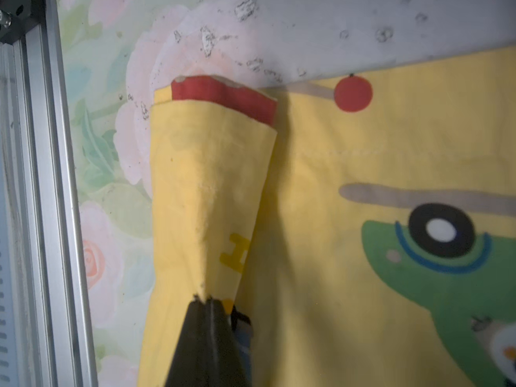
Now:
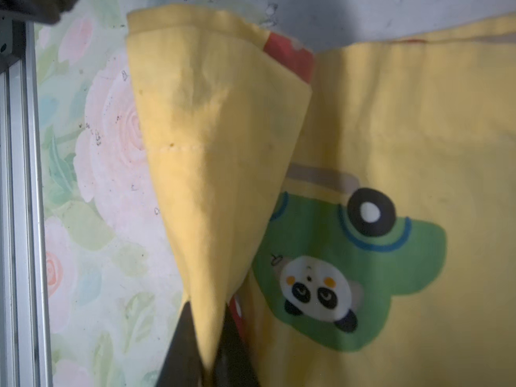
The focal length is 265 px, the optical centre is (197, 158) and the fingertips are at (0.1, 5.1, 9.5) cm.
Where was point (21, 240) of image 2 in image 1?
[51, 227]
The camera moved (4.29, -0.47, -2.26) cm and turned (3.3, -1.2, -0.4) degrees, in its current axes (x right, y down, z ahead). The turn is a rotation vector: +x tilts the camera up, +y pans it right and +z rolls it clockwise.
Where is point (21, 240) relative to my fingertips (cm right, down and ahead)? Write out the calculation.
In image 1: (51, 227)
Lens distortion: small
Without the rotation = (51, 227) rotated by (-3.3, 1.2, 0.4) degrees = (55, 242)
Shift in x = 55 − 21 = 34 px
Pixels from centre = 55 − 197 = -142 px
Depth = (focal length × move right − pixels from centre × move ahead) / shift = (265 × 4.29 − (-142) × (-2.26)) / 34 = (1136.85 − 320.92) / 34 = 815.93 / 34 = 24.0 cm
Right of the camera ≈ -16.0 cm
Down from the camera ≈ 7.0 cm
From the fingertips = (right, down, depth) − fingertips = (-16.0, 7.0, 24.0) − (0.1, 5.1, 9.5) = (-16.1, 1.9, 14.5) cm
Between the fingers? no
